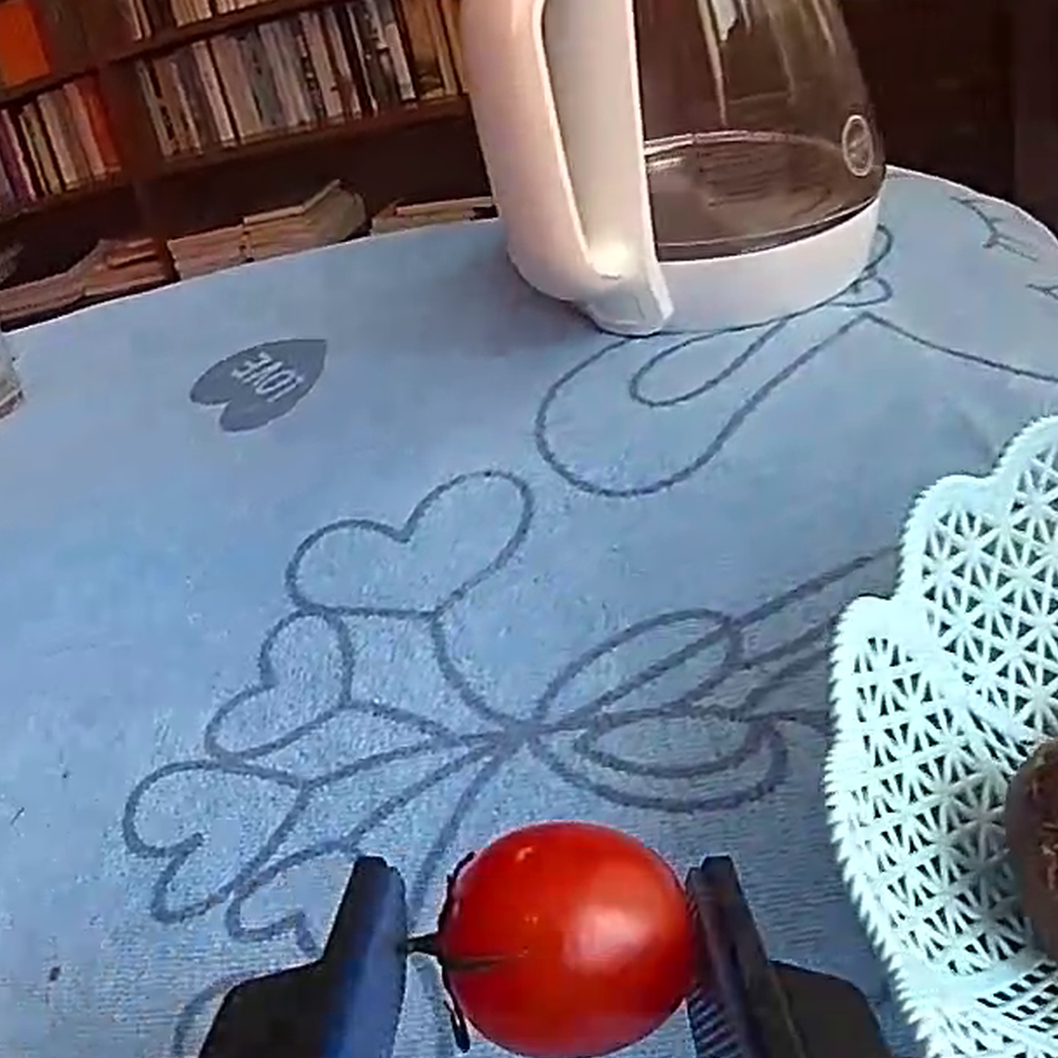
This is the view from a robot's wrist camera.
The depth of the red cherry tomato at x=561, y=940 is 10.6 centimeters.
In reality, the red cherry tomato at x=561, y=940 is 2.7 centimeters wide.
